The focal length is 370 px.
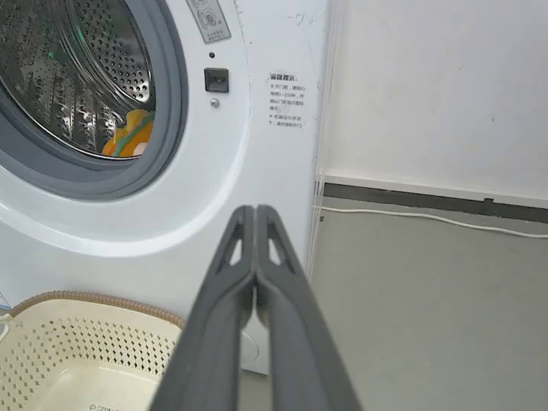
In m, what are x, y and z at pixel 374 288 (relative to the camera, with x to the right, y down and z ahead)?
(0.200, 0.165, 0.756)

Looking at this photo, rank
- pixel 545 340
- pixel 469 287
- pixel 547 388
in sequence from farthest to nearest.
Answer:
1. pixel 469 287
2. pixel 545 340
3. pixel 547 388

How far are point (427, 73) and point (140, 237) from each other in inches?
25.94

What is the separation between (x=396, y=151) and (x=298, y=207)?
0.595 m

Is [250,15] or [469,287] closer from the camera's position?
[250,15]

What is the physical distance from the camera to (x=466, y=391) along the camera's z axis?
59.6cm

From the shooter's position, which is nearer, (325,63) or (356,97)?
(325,63)

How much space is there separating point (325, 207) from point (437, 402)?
1.635ft

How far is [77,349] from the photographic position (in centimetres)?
58.6

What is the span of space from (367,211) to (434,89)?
0.319m

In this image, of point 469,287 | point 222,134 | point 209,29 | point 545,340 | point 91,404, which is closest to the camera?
point 209,29

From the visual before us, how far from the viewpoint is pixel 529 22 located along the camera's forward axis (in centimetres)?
68.8

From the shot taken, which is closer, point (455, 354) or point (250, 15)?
point (250, 15)

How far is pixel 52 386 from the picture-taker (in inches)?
22.24

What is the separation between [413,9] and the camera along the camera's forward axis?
0.712m

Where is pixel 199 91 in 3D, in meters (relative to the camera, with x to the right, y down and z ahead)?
(-0.071, -0.109, 0.342)

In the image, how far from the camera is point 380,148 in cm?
89.1

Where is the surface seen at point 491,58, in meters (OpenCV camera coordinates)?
(0.428, -0.289, 0.735)

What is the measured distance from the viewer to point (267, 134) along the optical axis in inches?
13.06

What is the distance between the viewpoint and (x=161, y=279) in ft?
1.595

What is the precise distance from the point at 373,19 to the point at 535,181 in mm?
521

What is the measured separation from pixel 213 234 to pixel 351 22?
1.870 feet

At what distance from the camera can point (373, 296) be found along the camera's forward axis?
741 mm
